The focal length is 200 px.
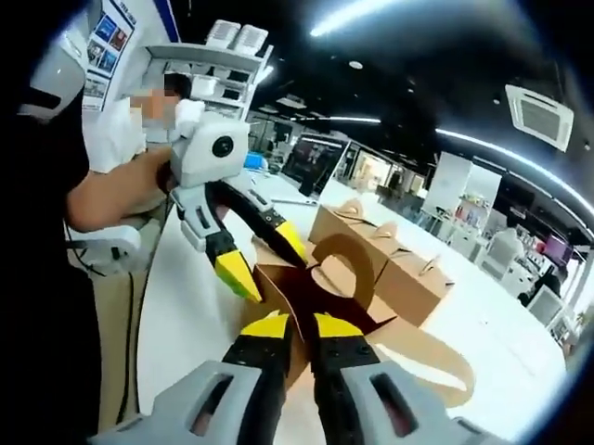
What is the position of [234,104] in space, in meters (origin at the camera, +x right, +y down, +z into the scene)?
(-0.705, -1.259, 1.691)

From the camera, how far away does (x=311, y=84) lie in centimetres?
364.6

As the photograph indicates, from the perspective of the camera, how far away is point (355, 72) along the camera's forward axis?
8.406ft

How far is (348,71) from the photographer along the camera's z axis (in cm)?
262.4

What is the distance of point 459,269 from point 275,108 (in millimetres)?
5854

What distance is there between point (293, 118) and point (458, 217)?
484.9 cm

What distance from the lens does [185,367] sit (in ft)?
0.371

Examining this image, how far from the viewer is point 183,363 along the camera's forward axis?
11.5 centimetres

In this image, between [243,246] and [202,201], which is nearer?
[202,201]

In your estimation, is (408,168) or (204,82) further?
(408,168)

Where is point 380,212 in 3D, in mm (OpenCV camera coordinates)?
(426, -60, 989)

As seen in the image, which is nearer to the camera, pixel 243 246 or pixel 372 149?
pixel 243 246

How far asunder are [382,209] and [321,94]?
424.5cm

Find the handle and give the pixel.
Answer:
(356, 269)

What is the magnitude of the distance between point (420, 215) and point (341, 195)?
394.8 cm

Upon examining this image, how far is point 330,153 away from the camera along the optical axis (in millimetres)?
680

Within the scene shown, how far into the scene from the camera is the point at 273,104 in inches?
194.29

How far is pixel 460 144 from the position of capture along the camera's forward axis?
119.76 inches
